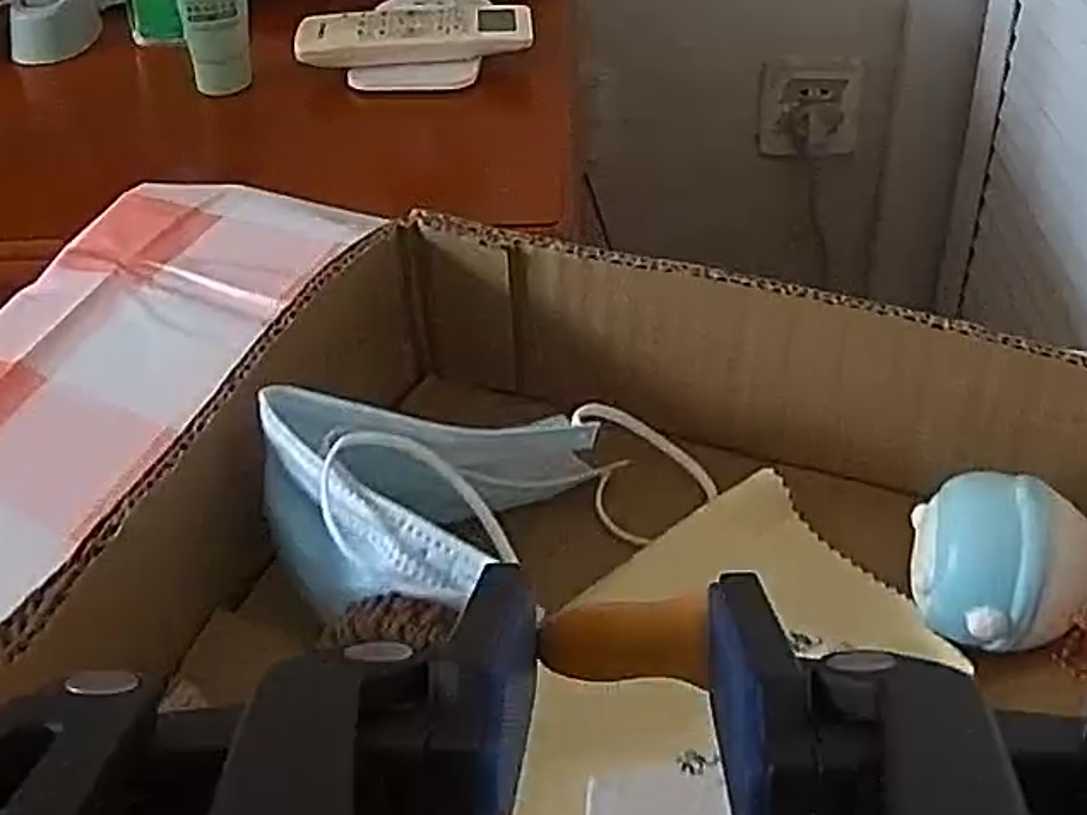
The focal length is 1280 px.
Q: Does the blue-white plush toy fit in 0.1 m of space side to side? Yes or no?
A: yes
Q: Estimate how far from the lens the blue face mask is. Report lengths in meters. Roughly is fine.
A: About 0.31 m.
